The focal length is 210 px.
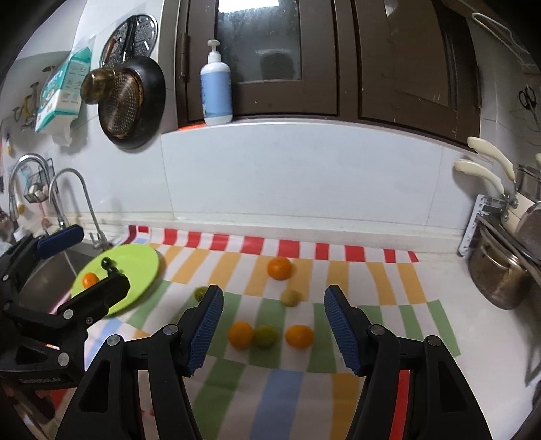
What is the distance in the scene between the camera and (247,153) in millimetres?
371

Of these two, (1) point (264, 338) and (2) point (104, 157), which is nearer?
(1) point (264, 338)

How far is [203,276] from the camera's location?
0.36m

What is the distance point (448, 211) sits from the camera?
352 mm

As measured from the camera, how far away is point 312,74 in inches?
12.95

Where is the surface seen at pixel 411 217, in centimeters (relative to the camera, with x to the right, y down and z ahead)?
(29.7, -3.4, 37.9)

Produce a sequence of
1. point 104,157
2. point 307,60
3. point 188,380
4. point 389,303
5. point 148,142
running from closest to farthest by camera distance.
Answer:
1. point 188,380
2. point 389,303
3. point 307,60
4. point 148,142
5. point 104,157

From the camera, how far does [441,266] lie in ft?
1.14

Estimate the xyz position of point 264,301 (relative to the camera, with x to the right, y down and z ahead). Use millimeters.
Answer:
(-15, 105, 310)

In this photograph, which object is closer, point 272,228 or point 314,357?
point 314,357

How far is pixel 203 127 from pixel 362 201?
344 millimetres

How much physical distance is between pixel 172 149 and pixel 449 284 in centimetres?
63.9

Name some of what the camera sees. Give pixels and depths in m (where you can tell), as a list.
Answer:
- curved tap (89,200)
- lime-green plate (135,270): 0.352 m
- soap bottle (216,88): 0.316 m
- pale yellow fruit (290,297): 0.292 m
- checkered cloth (287,389): 0.186 m

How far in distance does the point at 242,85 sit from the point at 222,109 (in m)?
0.08

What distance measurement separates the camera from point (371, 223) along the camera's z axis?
40.2 cm

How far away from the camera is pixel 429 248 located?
38.7 centimetres

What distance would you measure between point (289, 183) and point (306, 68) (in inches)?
9.95

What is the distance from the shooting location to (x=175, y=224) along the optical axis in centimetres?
46.1
